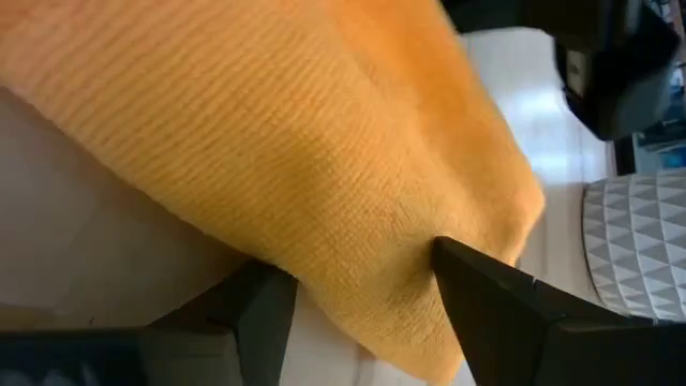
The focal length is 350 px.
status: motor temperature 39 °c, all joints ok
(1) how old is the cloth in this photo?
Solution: i can't tell its age from a photo.
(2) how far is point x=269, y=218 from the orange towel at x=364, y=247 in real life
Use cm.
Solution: about 2.7 centimetres
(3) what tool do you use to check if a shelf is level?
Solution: a spirit level
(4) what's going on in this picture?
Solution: a ribbed orange cloth hangs between dark gripper fingers above a pale, shiny surface, with a patterned white and grey object off to the right.
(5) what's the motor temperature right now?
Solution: 39 °c
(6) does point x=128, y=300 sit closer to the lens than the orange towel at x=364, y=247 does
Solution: yes
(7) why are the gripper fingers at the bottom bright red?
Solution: they aren't red, they're black.
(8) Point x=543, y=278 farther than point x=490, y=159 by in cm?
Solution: about 9.4 centimetres
